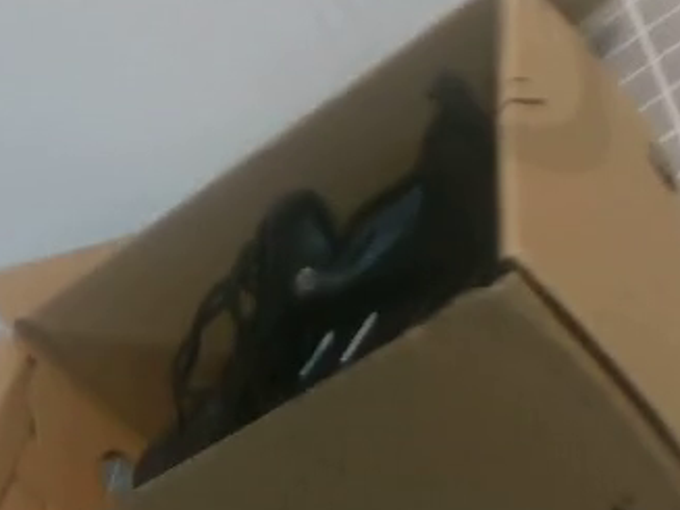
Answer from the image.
Prompt: Find the distance between the spot at (134, 175) and the camera. Give it in millimetres.
Response: 832

Prompt: How far does the camera sit from the spot at (213, 329)? Give it in millimetres.
Response: 614

Prompt: Compared to the spot at (225, 323), how much farther from the lens is the spot at (269, 17)? Give it in millimetres.
Response: 161

Prompt: From the spot at (179, 415), how far is the spot at (225, 323)? Give it in millimetres.
Response: 52

Prompt: How far does the spot at (179, 415) lie from the point of view of this shot? Give it in millimetres.
Response: 616

Prompt: what depth is the spot at (150, 359) at
Give it in millimetres.
Response: 632

